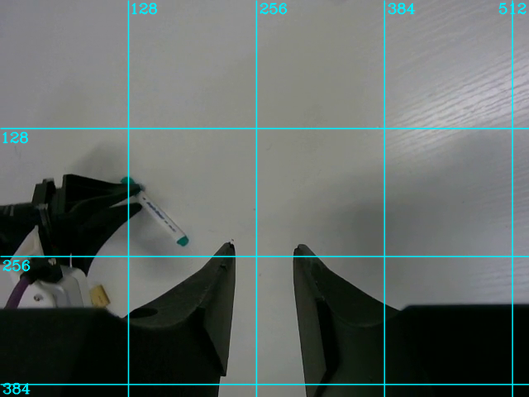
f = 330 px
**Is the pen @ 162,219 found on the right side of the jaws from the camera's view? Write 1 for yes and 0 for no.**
0

